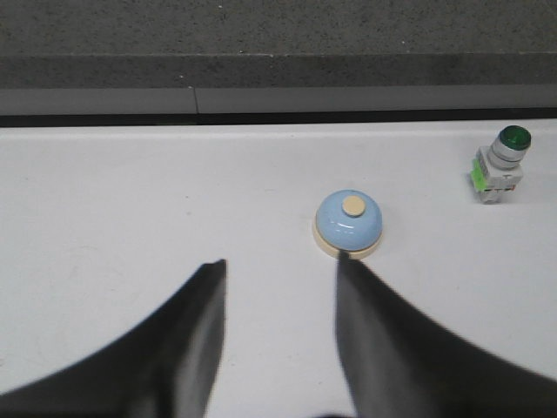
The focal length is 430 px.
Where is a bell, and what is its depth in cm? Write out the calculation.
Location: (349, 224)
Edges: (313, 220), (382, 227)
Size in pixels = √((382 − 313)² + (227 − 220)²) = 69 px
Actual size ≈ 6.1 cm
Depth = focal length × actual size / size in pixels = 430 × 6.1 / 69 = 38.0 cm
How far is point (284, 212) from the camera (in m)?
0.413
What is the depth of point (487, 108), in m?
0.488
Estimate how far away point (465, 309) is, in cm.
35.8
